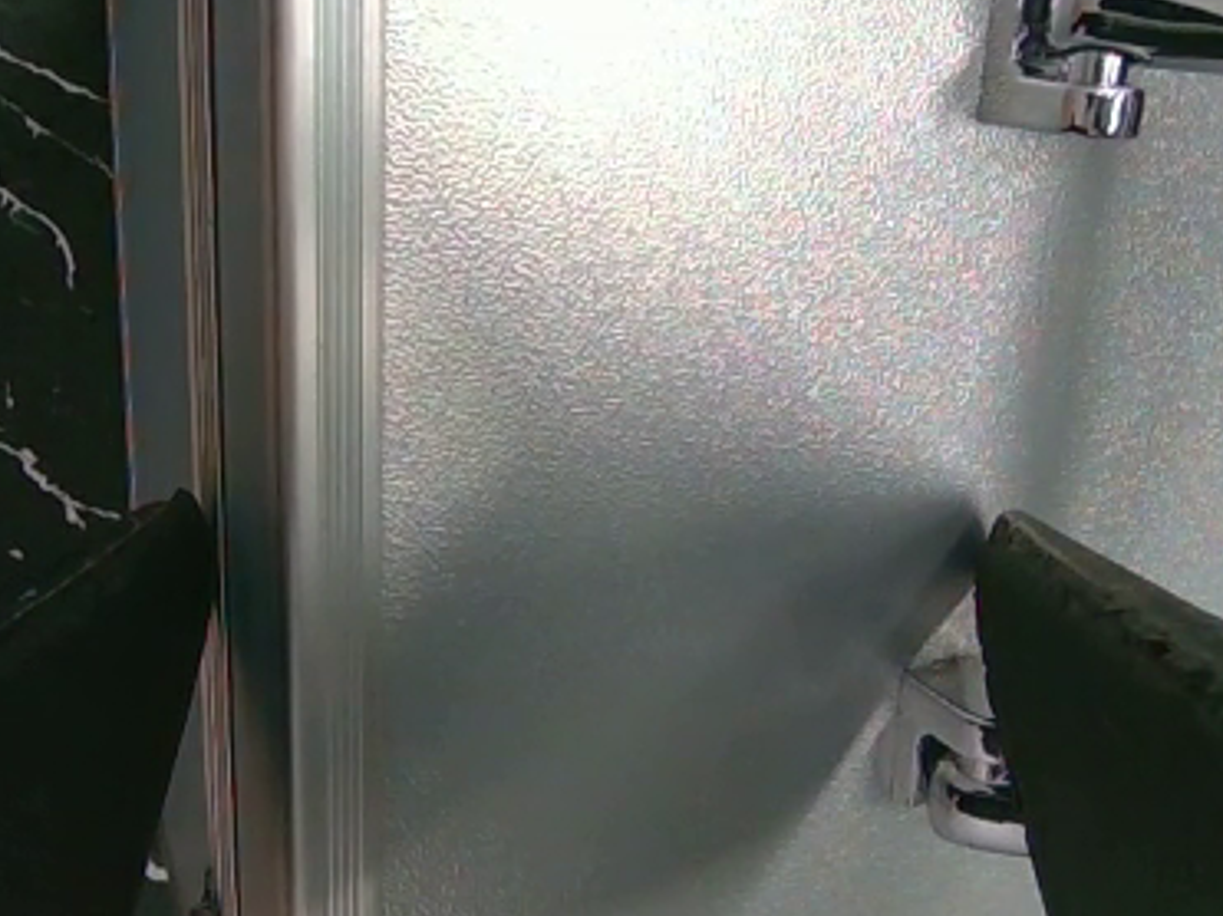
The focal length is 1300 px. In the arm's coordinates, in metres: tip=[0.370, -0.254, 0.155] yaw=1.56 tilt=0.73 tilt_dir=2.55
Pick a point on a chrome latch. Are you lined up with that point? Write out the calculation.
Chrome latch: at (937, 756)
Spot straight below the gripper: (586, 535)
Gap right in the image ≈ 0.038 m
Gap up in the image ≈ -0.029 m
Image right, in the arm's axes = (cos(yaw), sin(yaw)) = (cos(1.56), sin(1.56)) = (0.011, 1.000)
Image up, in the arm's axes = (-sin(yaw), cos(yaw)) = (-1.000, 0.011)
Move = gap right × image right + gap up × image up = 0.038 × (0.011, 1.000) + (-0.029) × (-1.000, 0.011) = (0.029, 0.038) m
Goal = tip + move = (0.370, -0.254) + (0.029, 0.038) = (0.399, -0.216) m
Distance to move = √(0.029² + 0.038²) = 0.048 m
Lined up (within 0.02 m)? 0.048 ≥ 0.02, so no
